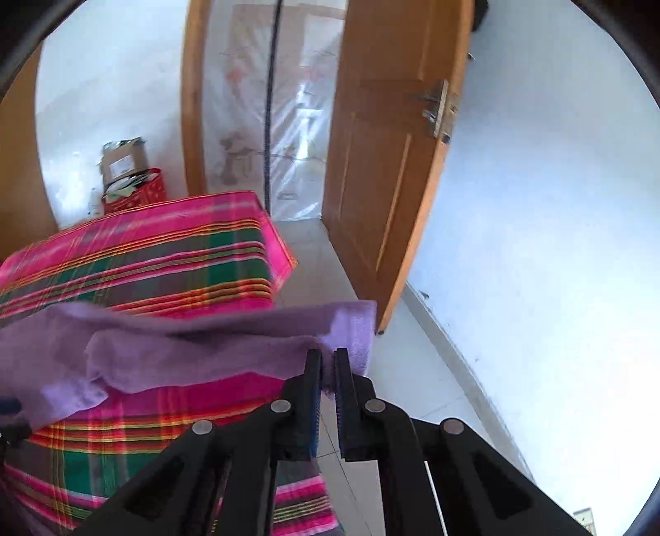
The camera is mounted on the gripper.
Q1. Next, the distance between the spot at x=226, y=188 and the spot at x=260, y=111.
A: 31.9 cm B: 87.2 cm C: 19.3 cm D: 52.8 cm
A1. D

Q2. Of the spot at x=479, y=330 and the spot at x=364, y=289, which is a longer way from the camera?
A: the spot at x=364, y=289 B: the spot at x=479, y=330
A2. A

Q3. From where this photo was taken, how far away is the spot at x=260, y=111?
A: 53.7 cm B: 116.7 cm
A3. B

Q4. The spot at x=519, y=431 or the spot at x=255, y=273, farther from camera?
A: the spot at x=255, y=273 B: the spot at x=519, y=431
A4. B

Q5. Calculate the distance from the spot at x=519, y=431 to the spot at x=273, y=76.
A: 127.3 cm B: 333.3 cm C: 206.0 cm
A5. C

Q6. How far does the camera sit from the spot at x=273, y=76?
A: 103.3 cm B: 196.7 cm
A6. A

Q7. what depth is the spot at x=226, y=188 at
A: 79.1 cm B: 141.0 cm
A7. B

